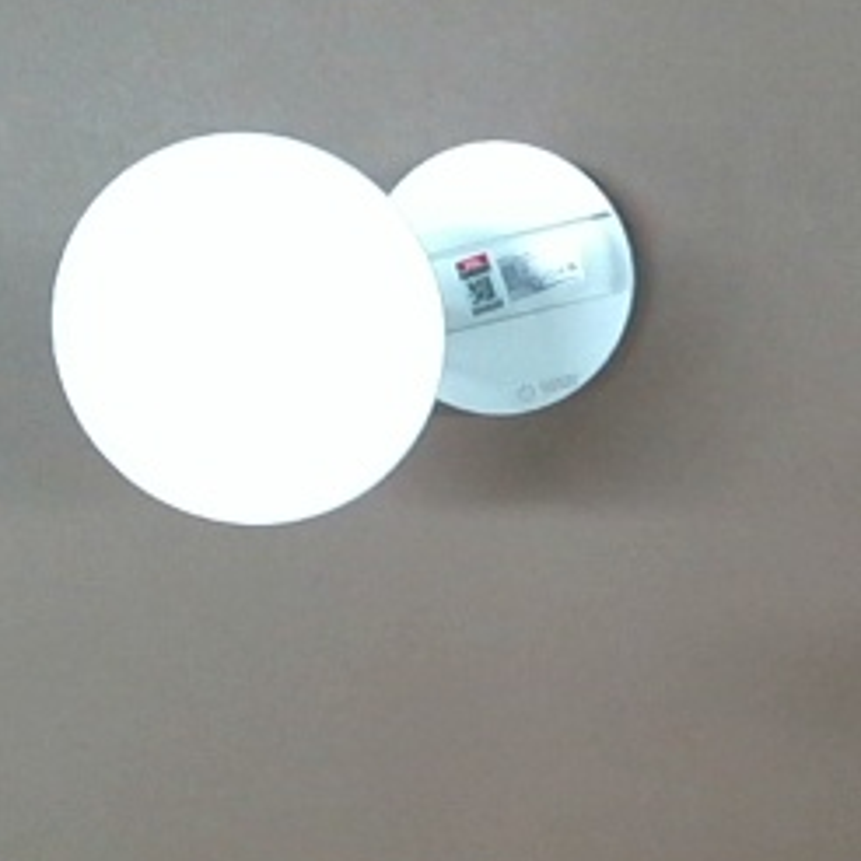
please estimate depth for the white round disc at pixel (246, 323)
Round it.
Roughly 41 cm from the viewpoint.
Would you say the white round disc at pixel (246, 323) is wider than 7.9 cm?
yes
